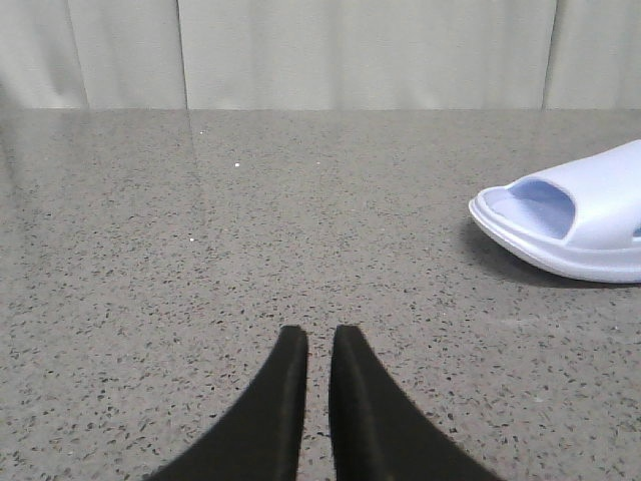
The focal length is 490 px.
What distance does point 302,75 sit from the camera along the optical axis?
1.952ft

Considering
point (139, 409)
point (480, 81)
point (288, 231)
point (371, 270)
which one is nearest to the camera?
point (139, 409)

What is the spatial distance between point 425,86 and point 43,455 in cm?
54.5

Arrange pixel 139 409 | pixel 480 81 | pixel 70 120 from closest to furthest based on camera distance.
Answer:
pixel 139 409
pixel 70 120
pixel 480 81

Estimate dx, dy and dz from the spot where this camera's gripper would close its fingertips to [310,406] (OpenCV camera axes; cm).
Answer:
(-0.4, 4.2, 8.5)

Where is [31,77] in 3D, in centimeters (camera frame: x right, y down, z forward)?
(-34.5, -17.0, 59.5)

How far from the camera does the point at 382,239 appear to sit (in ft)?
1.050

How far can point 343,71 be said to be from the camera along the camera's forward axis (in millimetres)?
598

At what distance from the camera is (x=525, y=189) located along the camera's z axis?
321mm

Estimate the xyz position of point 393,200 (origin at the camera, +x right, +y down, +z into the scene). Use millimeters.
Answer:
(55, -15, 375)

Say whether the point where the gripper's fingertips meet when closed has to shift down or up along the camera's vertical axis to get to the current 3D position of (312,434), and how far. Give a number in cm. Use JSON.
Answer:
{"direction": "down", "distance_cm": 4.8}

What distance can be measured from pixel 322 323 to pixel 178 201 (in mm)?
177

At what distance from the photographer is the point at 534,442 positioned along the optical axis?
0.609 ft

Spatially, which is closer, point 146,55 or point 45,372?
point 45,372

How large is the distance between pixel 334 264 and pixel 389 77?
1.233 ft

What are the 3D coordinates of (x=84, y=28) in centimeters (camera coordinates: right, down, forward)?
(-26.7, -21.7, 56.3)

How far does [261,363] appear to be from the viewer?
0.724 ft

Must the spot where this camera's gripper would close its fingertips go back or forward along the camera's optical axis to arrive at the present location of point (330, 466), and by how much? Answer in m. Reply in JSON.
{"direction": "forward", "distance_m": 0.061}

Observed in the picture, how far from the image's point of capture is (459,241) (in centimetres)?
32.1

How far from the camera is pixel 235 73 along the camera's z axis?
588mm

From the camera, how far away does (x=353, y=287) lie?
274 mm

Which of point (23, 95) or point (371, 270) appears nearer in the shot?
point (371, 270)

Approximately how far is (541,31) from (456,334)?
1.555ft

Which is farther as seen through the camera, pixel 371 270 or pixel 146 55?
pixel 146 55

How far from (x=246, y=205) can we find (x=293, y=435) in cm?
30.2

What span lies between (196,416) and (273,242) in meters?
0.139

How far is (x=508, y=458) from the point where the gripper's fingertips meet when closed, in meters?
0.107
